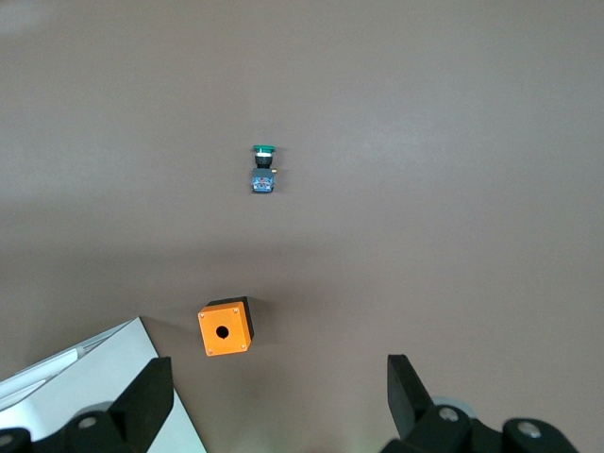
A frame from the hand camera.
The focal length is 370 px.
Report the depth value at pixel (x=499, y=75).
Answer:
59.3cm.
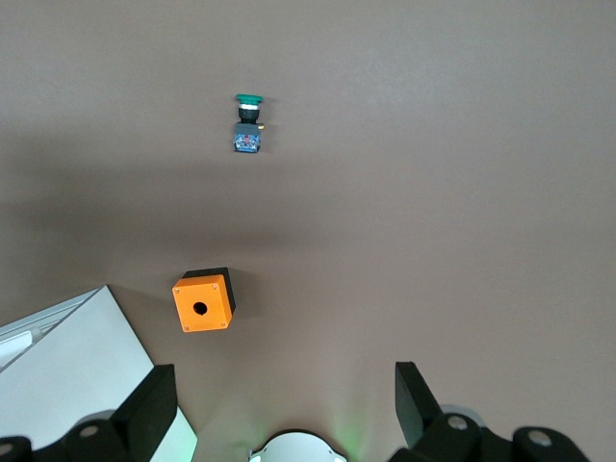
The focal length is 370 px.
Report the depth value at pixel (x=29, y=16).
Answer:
50.8cm.
